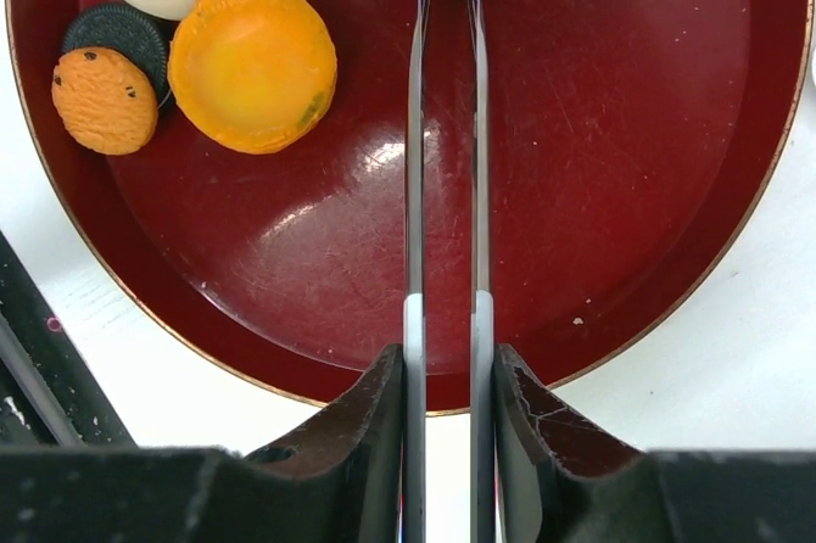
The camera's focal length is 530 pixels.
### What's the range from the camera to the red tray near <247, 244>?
9.2 in

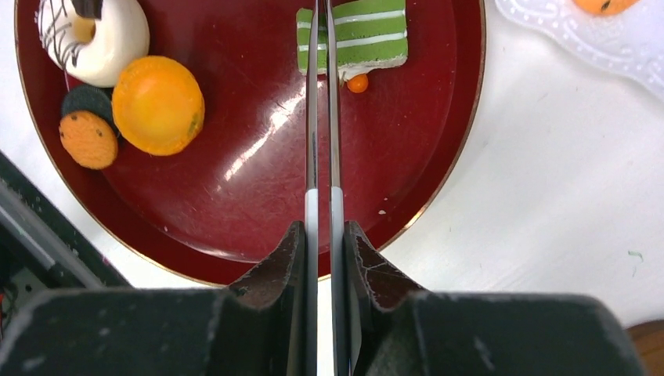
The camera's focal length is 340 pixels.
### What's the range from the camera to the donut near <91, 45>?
8.3 in

